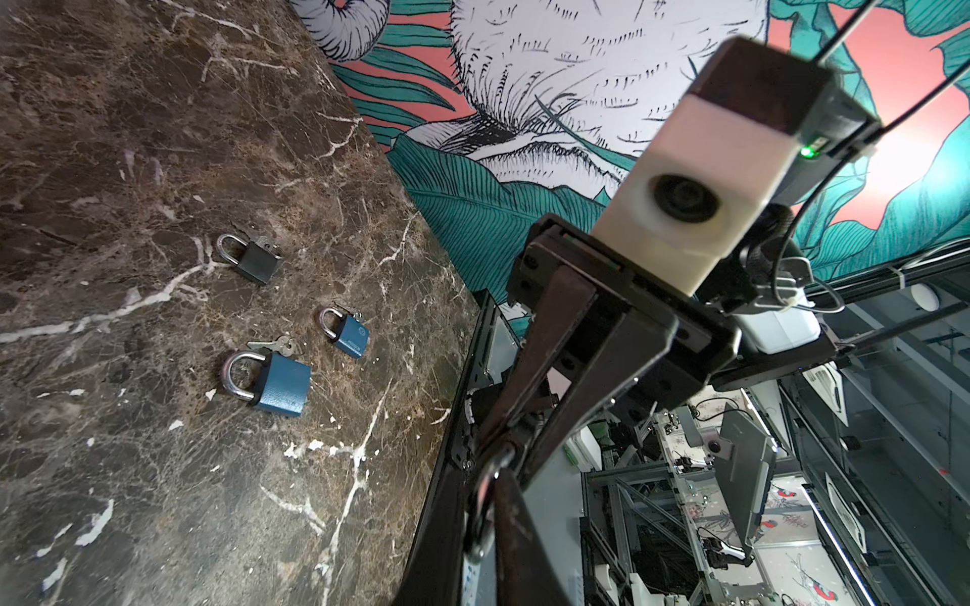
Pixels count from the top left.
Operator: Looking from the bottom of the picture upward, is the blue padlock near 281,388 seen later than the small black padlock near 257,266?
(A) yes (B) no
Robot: (B)
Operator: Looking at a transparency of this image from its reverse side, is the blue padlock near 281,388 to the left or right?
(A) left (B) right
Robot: (B)
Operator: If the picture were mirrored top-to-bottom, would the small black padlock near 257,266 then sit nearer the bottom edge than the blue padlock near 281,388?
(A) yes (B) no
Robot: (A)
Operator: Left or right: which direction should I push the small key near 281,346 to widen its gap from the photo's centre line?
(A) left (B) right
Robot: (A)
